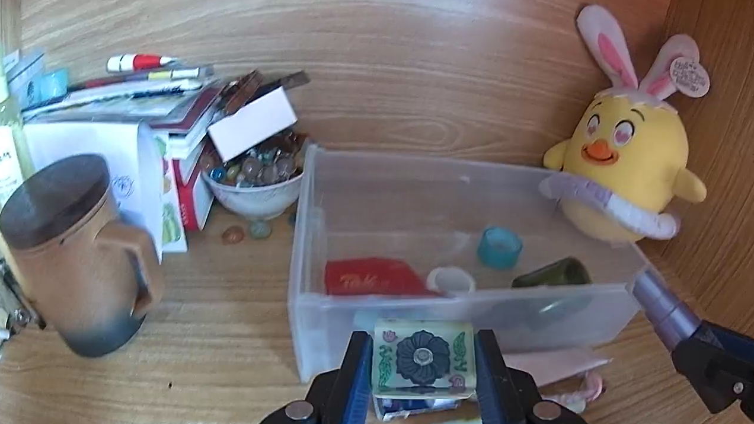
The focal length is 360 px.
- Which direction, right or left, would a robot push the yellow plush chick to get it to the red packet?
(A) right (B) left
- B
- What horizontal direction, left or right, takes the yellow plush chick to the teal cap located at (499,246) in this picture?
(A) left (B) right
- A
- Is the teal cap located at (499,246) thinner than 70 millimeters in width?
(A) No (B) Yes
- B
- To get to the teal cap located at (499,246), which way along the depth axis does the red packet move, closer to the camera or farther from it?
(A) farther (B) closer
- A
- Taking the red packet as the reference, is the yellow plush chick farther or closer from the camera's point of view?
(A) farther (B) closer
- A
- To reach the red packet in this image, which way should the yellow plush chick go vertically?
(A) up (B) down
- B
